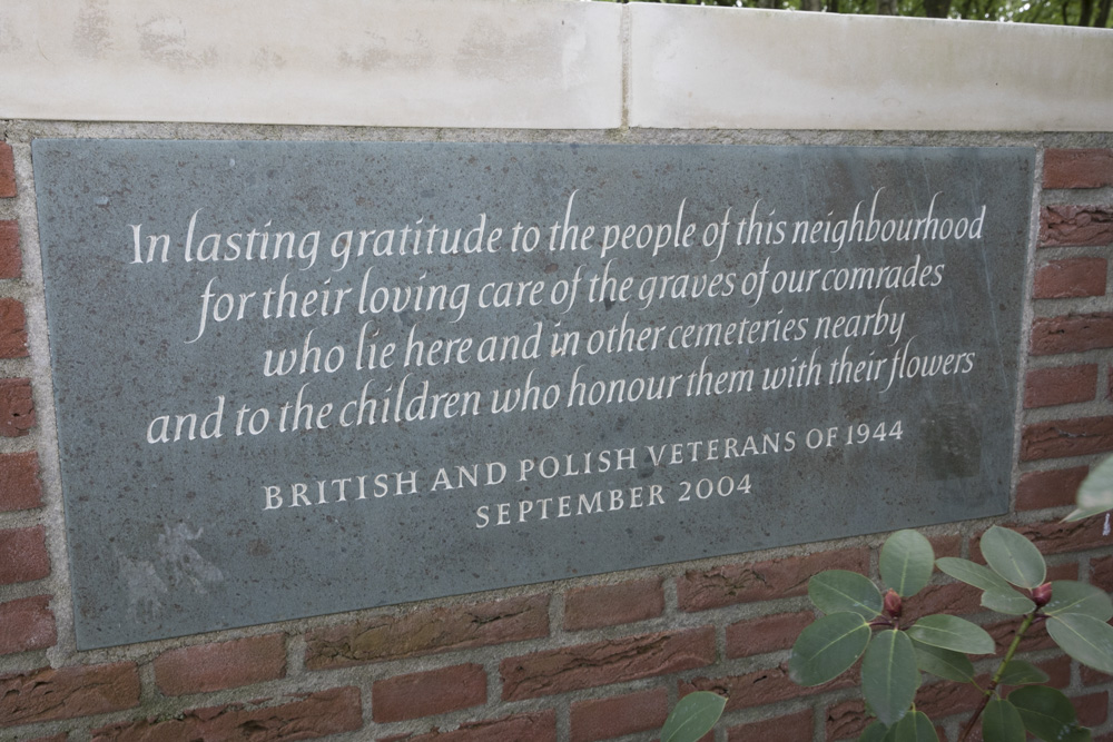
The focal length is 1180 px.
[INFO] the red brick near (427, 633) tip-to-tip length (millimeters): 217
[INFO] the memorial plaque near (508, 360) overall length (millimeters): 820
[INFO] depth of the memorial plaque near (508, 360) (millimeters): 1011
